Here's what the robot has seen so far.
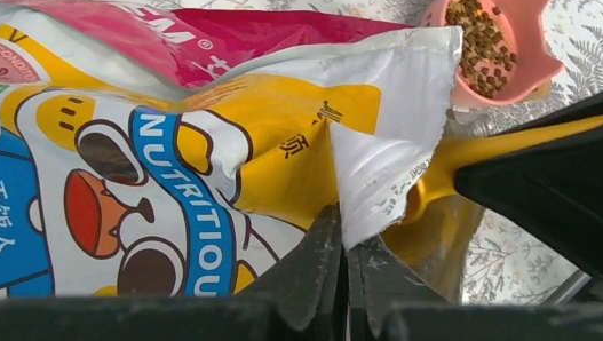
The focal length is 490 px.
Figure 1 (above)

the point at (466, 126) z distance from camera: 49cm
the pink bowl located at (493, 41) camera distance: 47cm
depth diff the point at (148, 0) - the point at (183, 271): 22cm
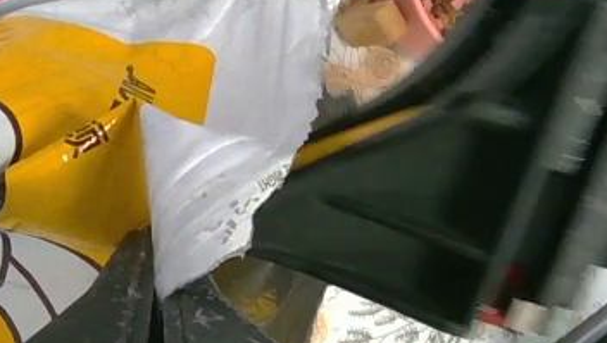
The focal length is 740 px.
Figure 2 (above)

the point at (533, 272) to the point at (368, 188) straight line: 5cm
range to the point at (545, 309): 22cm
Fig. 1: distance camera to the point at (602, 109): 20cm
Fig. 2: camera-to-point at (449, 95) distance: 22cm
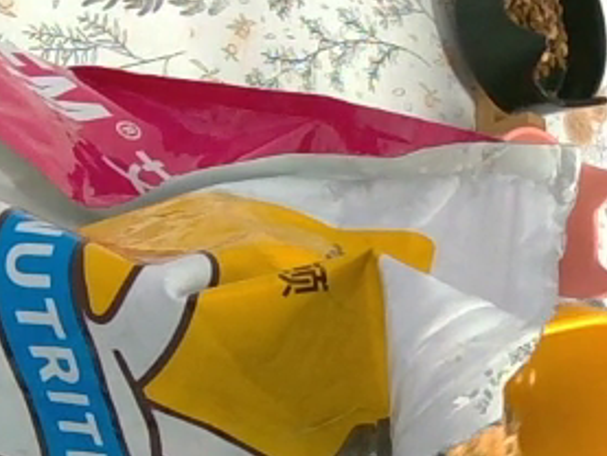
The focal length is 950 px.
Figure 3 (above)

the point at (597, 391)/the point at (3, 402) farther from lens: the point at (597, 391)
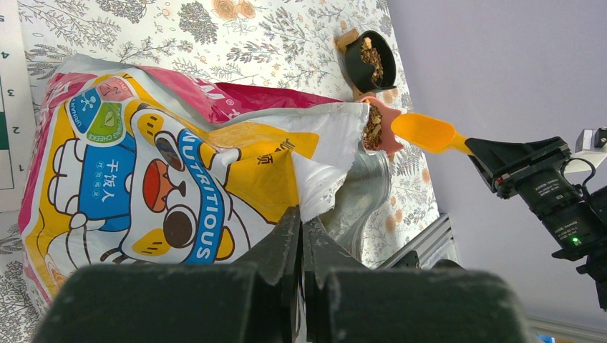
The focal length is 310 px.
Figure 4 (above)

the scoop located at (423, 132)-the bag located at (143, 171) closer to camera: the bag
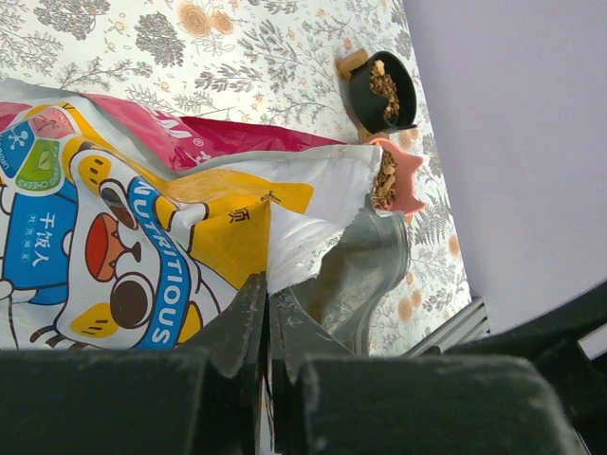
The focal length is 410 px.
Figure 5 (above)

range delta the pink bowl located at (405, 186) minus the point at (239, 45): 14cm
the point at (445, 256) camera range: 81cm
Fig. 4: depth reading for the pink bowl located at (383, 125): 65cm
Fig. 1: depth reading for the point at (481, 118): 49cm
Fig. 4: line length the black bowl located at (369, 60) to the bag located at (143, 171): 57cm
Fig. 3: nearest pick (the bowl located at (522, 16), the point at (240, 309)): the point at (240, 309)
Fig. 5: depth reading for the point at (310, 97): 60cm
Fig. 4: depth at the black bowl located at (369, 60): 64cm
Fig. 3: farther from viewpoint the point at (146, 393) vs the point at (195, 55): the point at (195, 55)
